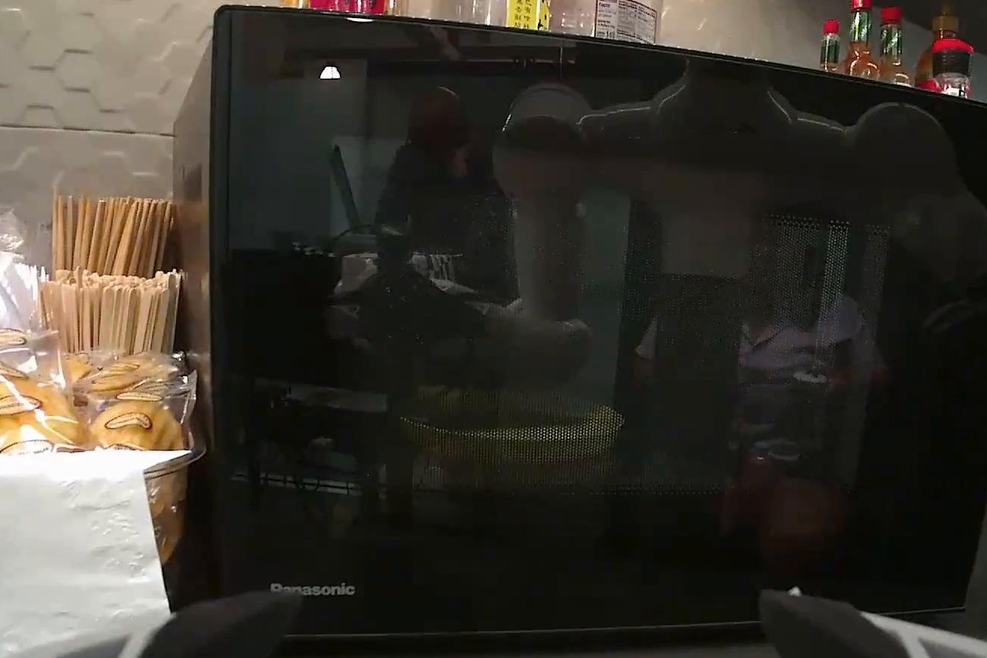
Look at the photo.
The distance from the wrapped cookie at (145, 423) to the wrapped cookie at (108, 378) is 6 cm.
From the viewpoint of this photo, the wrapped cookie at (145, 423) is 36 cm away.
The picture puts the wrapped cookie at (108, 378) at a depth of 40 cm.
